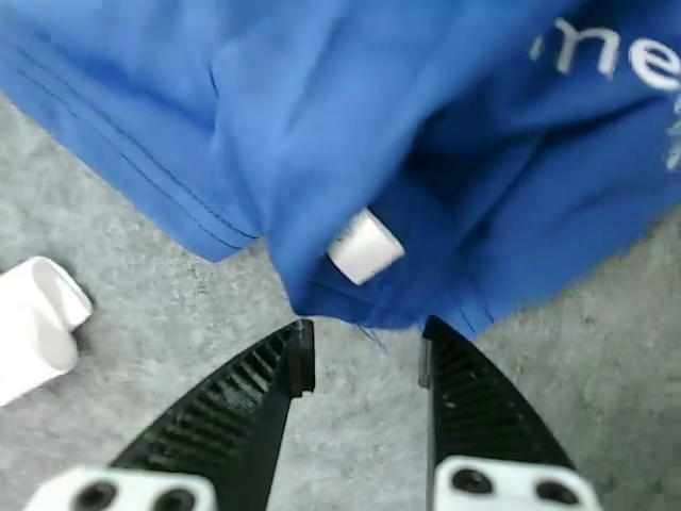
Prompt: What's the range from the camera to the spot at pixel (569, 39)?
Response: around 13.7 cm

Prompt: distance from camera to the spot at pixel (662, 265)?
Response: around 15.1 cm

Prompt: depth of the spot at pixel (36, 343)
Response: around 17.2 cm

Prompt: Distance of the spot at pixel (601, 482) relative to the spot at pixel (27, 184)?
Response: around 22.9 cm

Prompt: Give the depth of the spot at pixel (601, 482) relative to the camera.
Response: around 16.3 cm

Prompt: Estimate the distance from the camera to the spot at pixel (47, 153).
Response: around 17.7 cm

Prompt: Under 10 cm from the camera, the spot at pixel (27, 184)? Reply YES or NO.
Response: NO

